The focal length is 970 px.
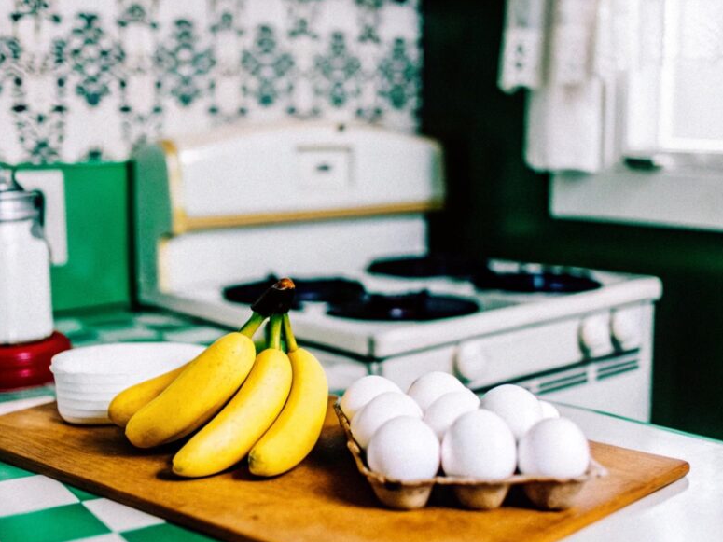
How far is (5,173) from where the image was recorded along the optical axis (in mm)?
1657

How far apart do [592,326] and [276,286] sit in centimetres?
98

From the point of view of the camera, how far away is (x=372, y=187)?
2254mm

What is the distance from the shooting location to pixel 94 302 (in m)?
1.94

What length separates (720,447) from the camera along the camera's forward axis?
3.49ft

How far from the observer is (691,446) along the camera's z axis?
1070 millimetres

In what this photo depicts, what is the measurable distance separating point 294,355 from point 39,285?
22.9 inches

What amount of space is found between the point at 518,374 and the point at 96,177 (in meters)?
0.90

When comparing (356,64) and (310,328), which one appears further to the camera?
(356,64)

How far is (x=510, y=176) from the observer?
2381mm

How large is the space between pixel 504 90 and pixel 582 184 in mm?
280

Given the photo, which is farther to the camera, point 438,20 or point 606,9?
point 438,20

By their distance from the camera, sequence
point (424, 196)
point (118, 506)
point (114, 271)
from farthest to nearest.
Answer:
1. point (424, 196)
2. point (114, 271)
3. point (118, 506)

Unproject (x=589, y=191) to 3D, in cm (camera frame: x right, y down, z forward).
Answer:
(52, -18, 221)

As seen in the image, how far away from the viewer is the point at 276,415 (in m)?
1.00

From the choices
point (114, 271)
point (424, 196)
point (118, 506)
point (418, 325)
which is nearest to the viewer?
point (118, 506)

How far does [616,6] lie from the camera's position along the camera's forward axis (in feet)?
6.53

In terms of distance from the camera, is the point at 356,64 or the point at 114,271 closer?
the point at 114,271

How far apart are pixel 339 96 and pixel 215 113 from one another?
0.37 metres

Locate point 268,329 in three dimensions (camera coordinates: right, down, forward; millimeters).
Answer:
(-102, 64, 1061)

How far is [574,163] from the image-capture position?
6.98 feet

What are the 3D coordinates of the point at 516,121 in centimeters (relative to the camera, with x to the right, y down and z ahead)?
(37, -36, 234)

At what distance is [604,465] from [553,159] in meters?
1.28
